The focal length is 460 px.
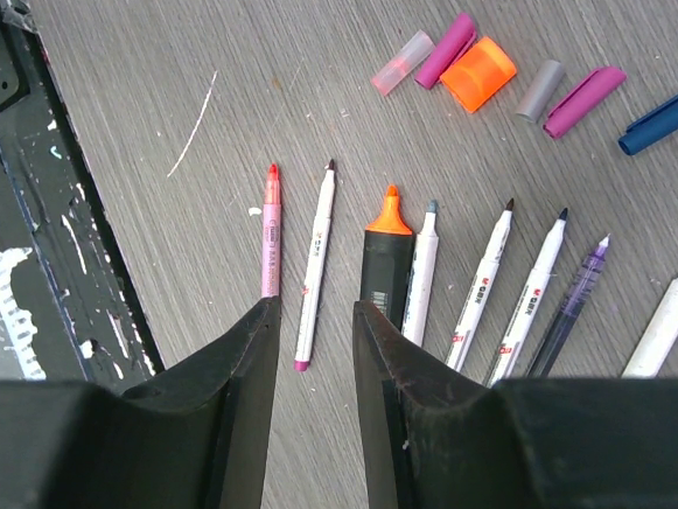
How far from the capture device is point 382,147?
0.903ft

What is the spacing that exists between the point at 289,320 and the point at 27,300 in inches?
9.12

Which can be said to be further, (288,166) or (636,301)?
(288,166)

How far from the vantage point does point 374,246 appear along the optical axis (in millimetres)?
266

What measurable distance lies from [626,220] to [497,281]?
0.235 feet

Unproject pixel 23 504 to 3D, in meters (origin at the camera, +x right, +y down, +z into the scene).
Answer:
(-0.020, 0.016, 0.029)

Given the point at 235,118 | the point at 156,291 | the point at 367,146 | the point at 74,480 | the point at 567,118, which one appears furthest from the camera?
the point at 156,291

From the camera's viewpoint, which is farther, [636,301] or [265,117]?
[265,117]

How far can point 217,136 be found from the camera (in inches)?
12.03

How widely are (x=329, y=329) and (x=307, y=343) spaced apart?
0.055 ft

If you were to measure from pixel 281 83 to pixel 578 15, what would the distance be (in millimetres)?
169

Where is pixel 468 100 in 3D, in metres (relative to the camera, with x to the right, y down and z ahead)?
(0.069, -0.082, 0.248)

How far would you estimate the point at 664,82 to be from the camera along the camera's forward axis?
233 millimetres

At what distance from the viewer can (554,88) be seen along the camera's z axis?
0.793ft

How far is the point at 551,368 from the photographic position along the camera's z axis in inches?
10.02

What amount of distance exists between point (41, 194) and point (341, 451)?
0.301m

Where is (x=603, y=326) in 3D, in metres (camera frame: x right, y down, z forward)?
(0.142, 0.039, 0.250)

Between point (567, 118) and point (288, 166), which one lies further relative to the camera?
point (288, 166)

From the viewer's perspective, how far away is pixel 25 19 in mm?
344

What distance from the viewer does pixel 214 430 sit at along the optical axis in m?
0.060

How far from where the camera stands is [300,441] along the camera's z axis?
30.8 cm

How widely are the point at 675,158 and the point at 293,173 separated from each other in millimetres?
207

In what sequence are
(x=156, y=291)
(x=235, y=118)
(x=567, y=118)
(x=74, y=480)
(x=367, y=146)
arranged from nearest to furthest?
(x=74, y=480) → (x=567, y=118) → (x=367, y=146) → (x=235, y=118) → (x=156, y=291)
